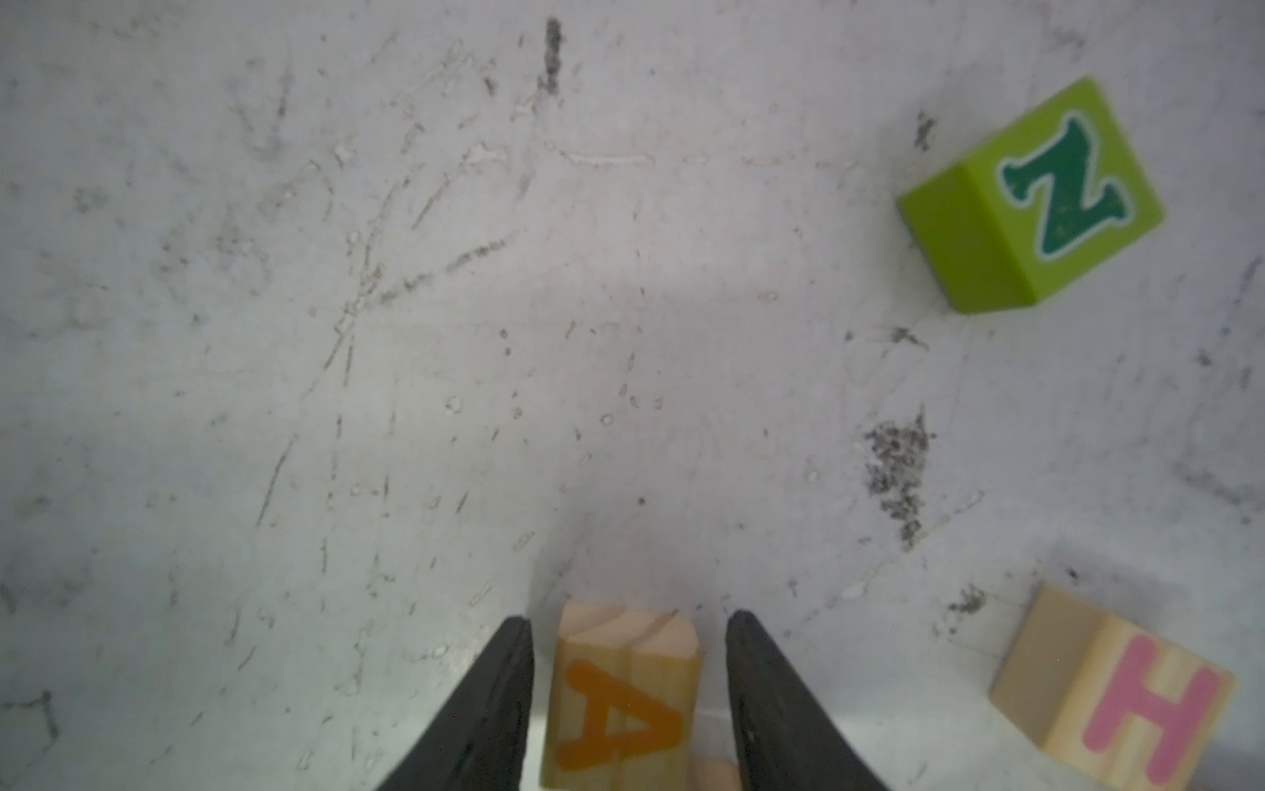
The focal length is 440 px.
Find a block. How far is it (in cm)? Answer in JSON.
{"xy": [1047, 199], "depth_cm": 8.0}
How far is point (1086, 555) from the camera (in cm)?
10.3
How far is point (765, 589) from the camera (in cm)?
10.3
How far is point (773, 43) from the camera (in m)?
0.099
